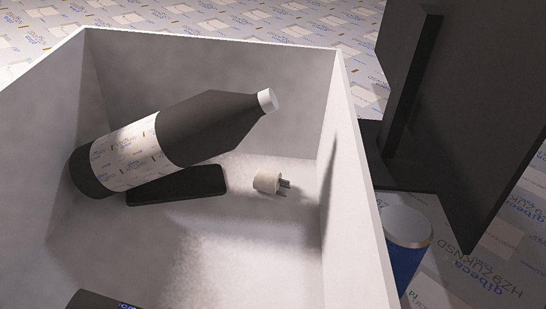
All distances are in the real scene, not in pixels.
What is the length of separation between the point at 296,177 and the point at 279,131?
8.7 centimetres

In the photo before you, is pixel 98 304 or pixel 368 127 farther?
pixel 368 127

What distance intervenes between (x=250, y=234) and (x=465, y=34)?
399 mm

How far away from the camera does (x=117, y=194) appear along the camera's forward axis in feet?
1.941

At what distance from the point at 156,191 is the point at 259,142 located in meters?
0.202

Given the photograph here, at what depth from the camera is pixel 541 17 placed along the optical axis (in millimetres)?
340

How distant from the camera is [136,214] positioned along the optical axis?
0.562 meters

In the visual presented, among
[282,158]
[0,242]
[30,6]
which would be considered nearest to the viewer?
[0,242]

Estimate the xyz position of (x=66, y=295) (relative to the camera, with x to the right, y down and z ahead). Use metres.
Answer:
(-0.253, 0.173, 0.454)

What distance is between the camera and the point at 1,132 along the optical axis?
0.411 metres

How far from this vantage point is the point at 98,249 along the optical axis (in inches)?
20.01

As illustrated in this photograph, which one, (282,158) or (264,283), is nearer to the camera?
(264,283)

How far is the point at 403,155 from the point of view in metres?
0.718

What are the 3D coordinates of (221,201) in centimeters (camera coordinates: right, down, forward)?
(-8.3, 7.6, 59.6)

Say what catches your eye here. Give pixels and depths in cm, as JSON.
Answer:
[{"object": "bottle", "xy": [167, 141], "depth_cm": 48.1}, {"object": "monitor", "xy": [459, 104], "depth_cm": 47.8}, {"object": "phone", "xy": [179, 186], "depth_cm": 60.5}, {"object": "charger", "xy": [270, 181], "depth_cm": 59.7}]

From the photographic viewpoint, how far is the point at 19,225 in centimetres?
45.5

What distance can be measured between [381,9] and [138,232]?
1.368 m

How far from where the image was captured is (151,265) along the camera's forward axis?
49.5cm
